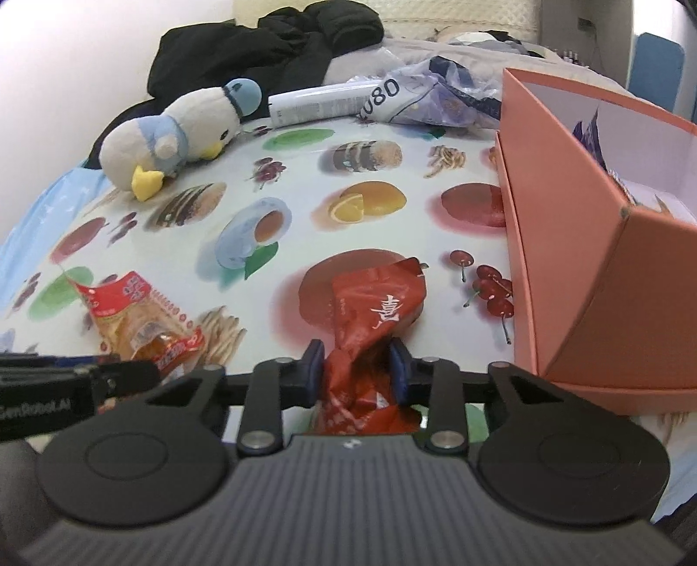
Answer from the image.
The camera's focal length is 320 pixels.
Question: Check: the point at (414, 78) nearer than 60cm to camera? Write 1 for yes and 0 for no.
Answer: 1

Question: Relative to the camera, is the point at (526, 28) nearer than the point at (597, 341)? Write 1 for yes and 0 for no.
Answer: 0

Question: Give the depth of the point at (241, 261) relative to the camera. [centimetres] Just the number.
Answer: 25

